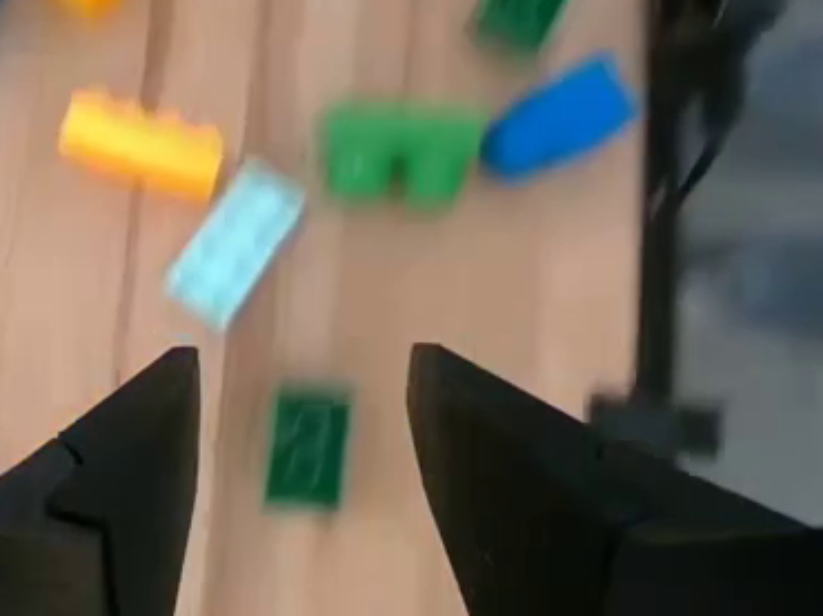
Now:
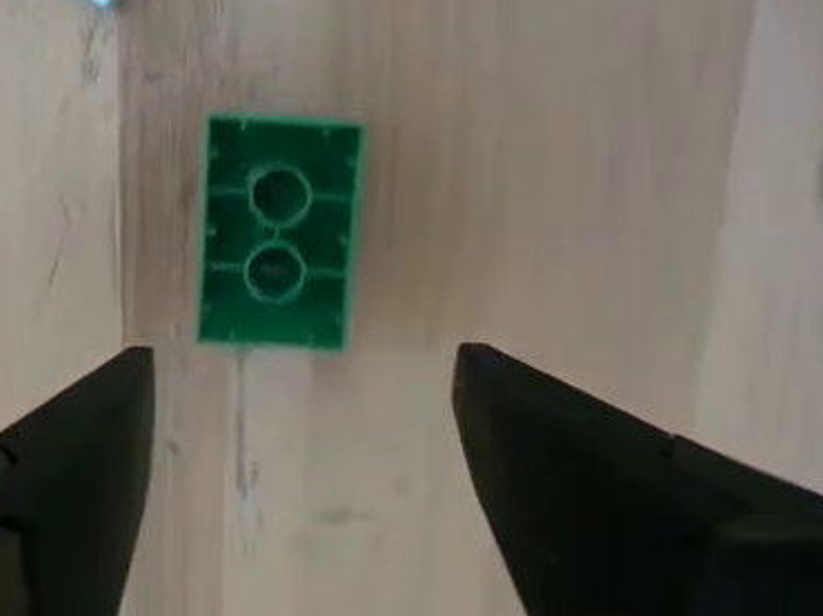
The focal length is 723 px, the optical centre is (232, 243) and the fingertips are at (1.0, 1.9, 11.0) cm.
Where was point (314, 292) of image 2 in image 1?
[325, 480]
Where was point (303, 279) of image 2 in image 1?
[319, 472]
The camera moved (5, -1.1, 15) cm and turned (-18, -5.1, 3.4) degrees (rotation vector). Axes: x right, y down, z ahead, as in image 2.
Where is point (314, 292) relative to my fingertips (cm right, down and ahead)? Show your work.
In image 1: (325, 480)
Lens distortion: small
Corrected for the turn = (325, 480) rotated by (18, 5.1, -3.4) degrees = (392, 239)
Parallax in x = 392 - 314 = 78 px
Pixels from centre = 392 - 232 = 160 px
Depth = (focal length * move right - pixels from centre * move ahead) / parallax = (723 * 5 - 160 * 15) / 78 = (3615 - 2400) / 78 = 1215 / 78 = 15.6 cm
Right of the camera = (x - centre x) * depth / focal length = (314 - 232) * 15.6 / 723 = 1.8 cm
Down from the camera = (y - centre y) * depth / focal length = (292 - 243) * 15.6 / 723 = 1.1 cm
Offset = (right, down, depth) - fingertips = (1.8, 1.1, 15.6) - (1.0, 1.9, 11.0) = (0.8, -0.8, 4.6) cm
Between the fingers? no
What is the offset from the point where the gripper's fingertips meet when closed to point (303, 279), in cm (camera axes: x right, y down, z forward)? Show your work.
In image 1: (319, 472)
Lens distortion: small
Corrected for the turn = (319, 472) rotated by (18, 5.1, -3.4) degrees = (387, 232)
Parallax in x = 387 - 303 = 84 px
Pixels from centre = 387 - 232 = 155 px
Depth = (focal length * move right - pixels from centre * move ahead) / parallax = (723 * 5 - 155 * 15) / 84 = (3615 - 2325) / 84 = 1290 / 84 = 15.4 cm
Right of the camera = (x - centre x) * depth / focal length = (303 - 232) * 15.4 / 723 = 1.5 cm
Down from the camera = (y - centre y) * depth / focal length = (279 - 243) * 15.4 / 723 = 0.8 cm
Offset = (right, down, depth) - fingertips = (1.5, 0.8, 15.4) - (1.0, 1.9, 11.0) = (0.5, -1.1, 4.4) cm
Between the fingers? no
